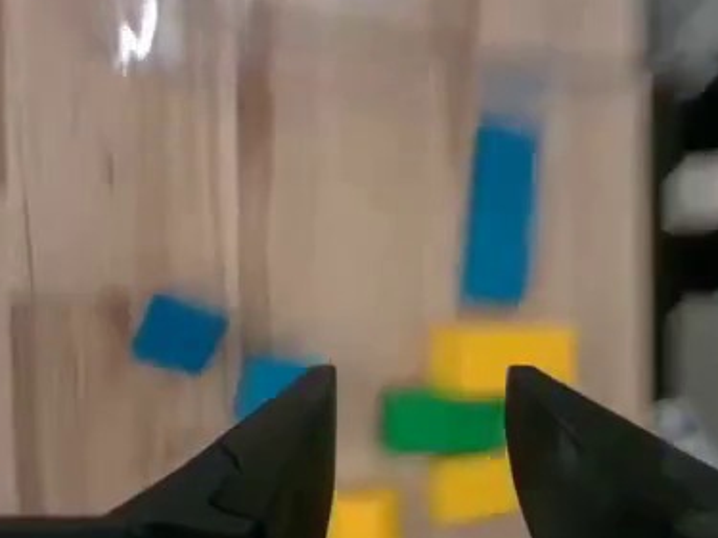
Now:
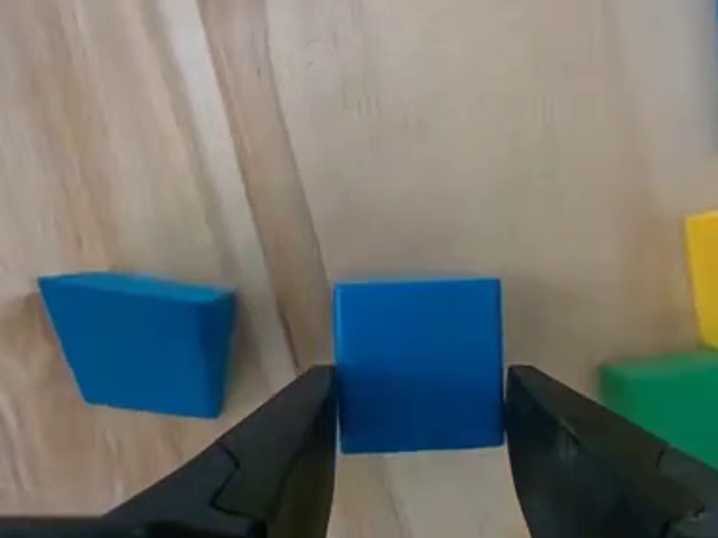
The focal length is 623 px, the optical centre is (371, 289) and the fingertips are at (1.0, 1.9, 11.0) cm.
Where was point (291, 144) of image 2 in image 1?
[267, 253]
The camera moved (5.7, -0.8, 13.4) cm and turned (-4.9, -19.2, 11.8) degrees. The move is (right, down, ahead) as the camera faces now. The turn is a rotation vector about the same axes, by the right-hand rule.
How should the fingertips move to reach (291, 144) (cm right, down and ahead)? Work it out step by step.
In image 1: (267, 253)
Lens distortion: small
Corrected for the turn = (267, 253) rotated by (4.9, 19.2, -11.8) degrees = (466, 200)
Parallax in x = 466 - 291 = 175 px
Pixels from centre = 466 - 371 = 95 px
Depth = (focal length * move right - pixels from centre * move ahead) / parallax = (623 * 5.7 - 95 * 13.4) / 175 = (3551.1 - 1273) / 175 = 2278.1 / 175 = 13.0 cm
Right of the camera = (x - centre x) * depth / focal length = (291 - 371) * 13.0 / 623 = -1.7 cm
Down from the camera = (y - centre y) * depth / focal length = (144 - 289) * 13.0 / 623 = -3.0 cm
From the fingertips = (right, down, depth) - fingertips = (-1.7, -3.0, 13.0) - (1.0, 1.9, 11.0) = (-2.7, -4.9, 2.0) cm
Would closing now pinch that exact spot? no
